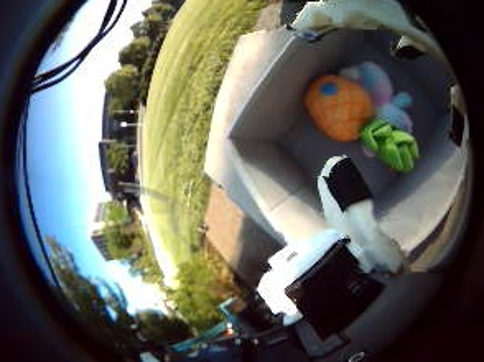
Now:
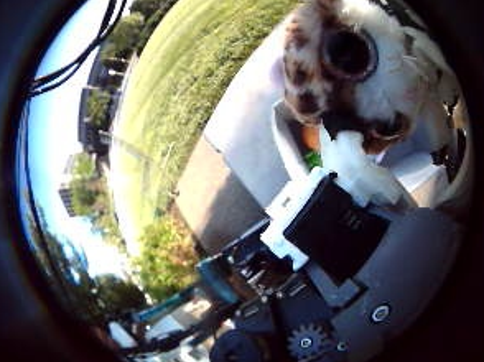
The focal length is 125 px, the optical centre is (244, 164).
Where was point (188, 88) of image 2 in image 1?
[193, 126]
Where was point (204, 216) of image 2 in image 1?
[236, 247]
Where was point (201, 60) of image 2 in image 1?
[197, 96]
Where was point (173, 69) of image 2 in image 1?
[176, 111]
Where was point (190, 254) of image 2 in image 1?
[229, 285]
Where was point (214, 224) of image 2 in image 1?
[248, 254]
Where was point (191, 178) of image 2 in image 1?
[216, 211]
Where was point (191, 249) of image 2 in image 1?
[230, 281]
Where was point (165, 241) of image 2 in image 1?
[201, 276]
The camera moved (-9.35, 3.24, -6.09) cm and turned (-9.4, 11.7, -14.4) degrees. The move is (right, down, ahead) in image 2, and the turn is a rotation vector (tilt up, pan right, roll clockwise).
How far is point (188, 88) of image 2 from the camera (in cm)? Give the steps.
Match in image 1: (193, 126)
Lens distortion: too large to triangulate
Estimated depth: about 149.7 cm
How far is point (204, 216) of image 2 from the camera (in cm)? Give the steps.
Match in image 1: (236, 247)
Lens distortion: too large to triangulate
Estimated depth: about 146.5 cm
